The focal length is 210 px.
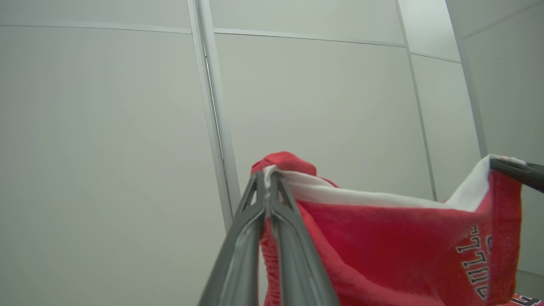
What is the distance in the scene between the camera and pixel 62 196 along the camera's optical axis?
51.0cm

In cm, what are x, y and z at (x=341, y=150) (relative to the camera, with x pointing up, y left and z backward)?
(4.7, -29.1, -87.4)

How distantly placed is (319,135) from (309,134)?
0.164ft

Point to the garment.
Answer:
[383,246]

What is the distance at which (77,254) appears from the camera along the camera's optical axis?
0.513 m

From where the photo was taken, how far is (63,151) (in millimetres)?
518

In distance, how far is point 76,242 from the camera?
51.4 cm

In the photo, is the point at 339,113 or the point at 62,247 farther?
the point at 339,113

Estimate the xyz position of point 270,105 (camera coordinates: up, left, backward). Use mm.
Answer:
(208, 2, -764)

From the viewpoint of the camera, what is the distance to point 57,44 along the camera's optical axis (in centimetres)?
52.7

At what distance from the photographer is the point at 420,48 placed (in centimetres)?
104.9

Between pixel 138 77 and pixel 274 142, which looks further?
pixel 274 142

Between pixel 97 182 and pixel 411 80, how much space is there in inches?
56.48

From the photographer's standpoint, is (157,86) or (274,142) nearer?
(157,86)

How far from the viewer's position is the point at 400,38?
3.659 ft

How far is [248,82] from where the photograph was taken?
2.419 feet

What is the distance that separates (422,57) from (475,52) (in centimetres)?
25.2
